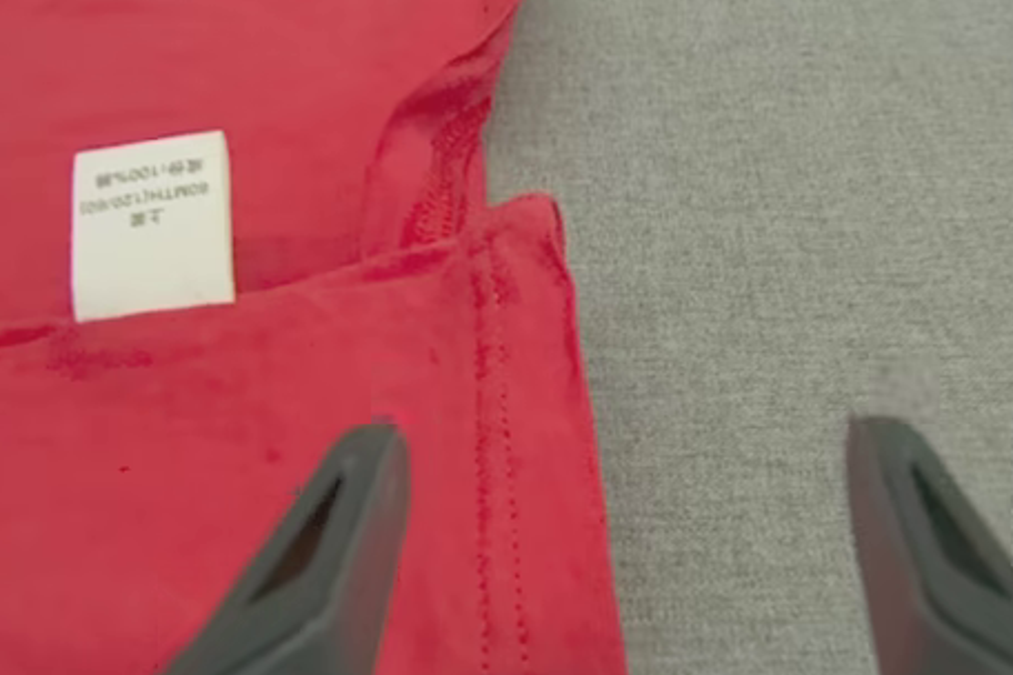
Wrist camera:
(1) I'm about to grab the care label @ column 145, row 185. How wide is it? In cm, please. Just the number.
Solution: 2.8
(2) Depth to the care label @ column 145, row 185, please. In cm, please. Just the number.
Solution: 18.9
